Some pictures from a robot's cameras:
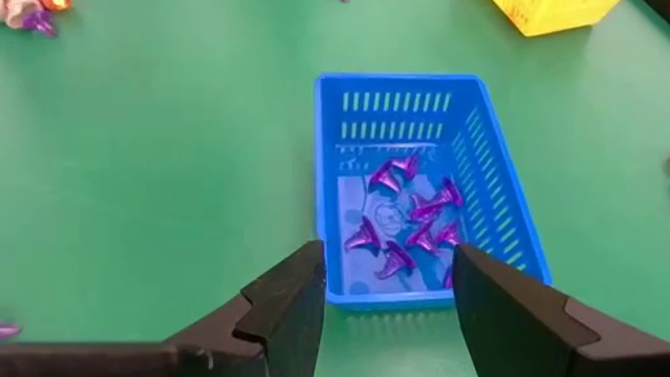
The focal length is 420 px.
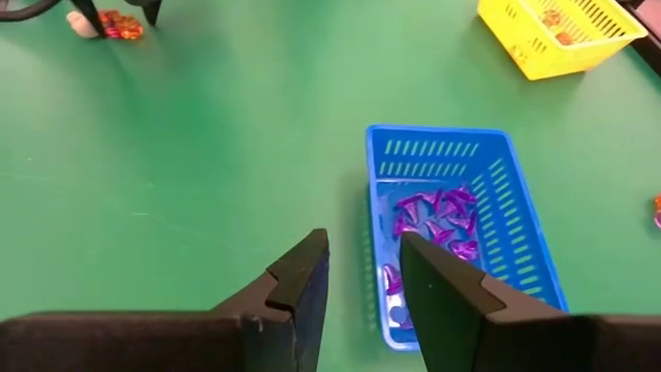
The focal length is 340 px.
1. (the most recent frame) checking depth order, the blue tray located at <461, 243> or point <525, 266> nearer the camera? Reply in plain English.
Checking the blue tray located at <461, 243> against point <525, 266>, the one with less depth is point <525, 266>.
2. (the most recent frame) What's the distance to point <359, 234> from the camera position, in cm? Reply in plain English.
Point <359, 234> appears at a camera distance of 26.9 cm.
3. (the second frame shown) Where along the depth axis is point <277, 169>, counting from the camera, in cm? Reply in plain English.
The scene depth at point <277, 169> is 29.1 cm.
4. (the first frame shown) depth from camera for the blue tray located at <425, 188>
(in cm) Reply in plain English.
The distance from the camera to the blue tray located at <425, 188> is 28.9 cm.
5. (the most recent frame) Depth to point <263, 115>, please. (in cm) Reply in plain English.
Judging by eye, point <263, 115> is 31.9 cm from the camera.
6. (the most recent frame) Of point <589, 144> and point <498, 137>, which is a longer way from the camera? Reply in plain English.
From the camera's viewpoint, the farther of point <589, 144> and point <498, 137> is point <589, 144>.
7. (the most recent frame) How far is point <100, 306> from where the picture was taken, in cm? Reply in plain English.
The camera is separated from point <100, 306> by 22.5 cm.
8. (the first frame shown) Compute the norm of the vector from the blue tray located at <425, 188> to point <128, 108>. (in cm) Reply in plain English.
The vector from the blue tray located at <425, 188> to point <128, 108> has a length of 23.0 cm.
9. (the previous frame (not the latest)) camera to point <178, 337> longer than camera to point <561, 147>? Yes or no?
No
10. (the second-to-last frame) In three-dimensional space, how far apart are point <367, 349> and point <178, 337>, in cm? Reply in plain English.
The distance from point <367, 349> to point <178, 337> is 18.4 cm.
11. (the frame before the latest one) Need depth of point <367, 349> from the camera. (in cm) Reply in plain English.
Point <367, 349> sits 22.9 cm from the camera.
